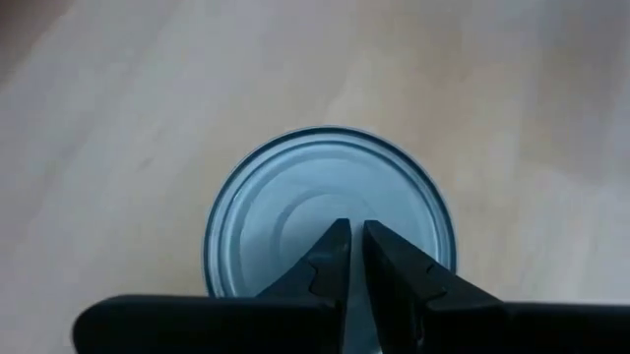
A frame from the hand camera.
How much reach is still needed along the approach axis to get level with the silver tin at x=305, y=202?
approximately 2.7 centimeters
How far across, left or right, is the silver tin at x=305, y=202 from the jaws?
left: 1.5 centimeters
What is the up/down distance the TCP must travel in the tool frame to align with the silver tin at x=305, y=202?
up: 0.1 centimeters
